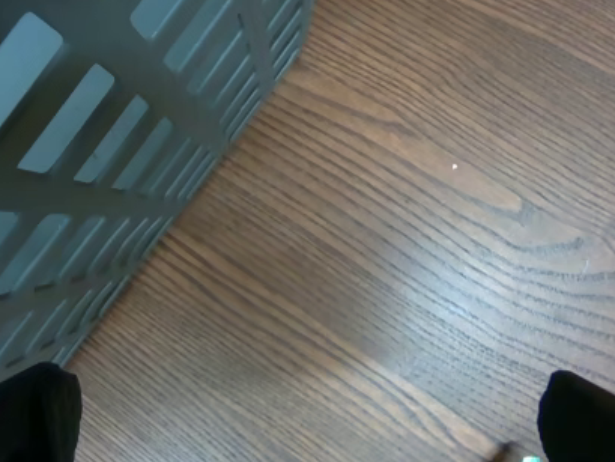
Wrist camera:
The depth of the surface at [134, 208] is 0.21 m.
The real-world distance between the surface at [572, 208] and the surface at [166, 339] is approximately 0.24 m.
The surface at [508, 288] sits 0.28 m from the camera.
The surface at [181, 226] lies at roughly 0.29 m from the camera.
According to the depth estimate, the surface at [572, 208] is 0.28 m from the camera.
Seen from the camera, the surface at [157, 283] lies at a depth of 0.29 m.
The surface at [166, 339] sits 0.29 m from the camera.
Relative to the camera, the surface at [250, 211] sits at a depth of 0.28 m.
